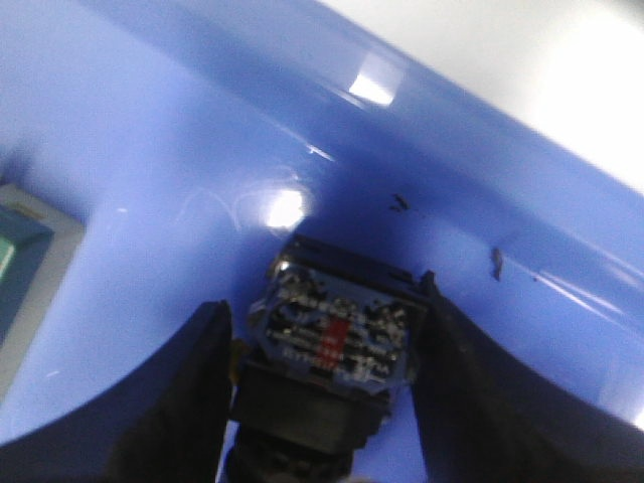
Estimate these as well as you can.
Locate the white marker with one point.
I can't answer that: there isn't a white marker in the photo.
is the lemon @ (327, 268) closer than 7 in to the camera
I can't see the lemon here.
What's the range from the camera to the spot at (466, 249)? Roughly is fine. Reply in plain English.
The picture puts the spot at (466, 249) at a depth of 5 in.
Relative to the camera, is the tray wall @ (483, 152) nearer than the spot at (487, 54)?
yes
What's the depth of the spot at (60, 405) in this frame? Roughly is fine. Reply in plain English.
The spot at (60, 405) is at a depth of 6 in.
